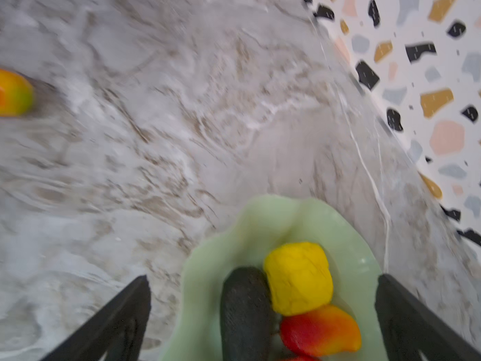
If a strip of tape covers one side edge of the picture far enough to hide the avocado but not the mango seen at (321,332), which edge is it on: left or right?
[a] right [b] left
b
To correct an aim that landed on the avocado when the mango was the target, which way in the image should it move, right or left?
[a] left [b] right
b
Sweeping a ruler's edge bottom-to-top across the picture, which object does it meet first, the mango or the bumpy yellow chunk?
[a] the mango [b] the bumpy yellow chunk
a
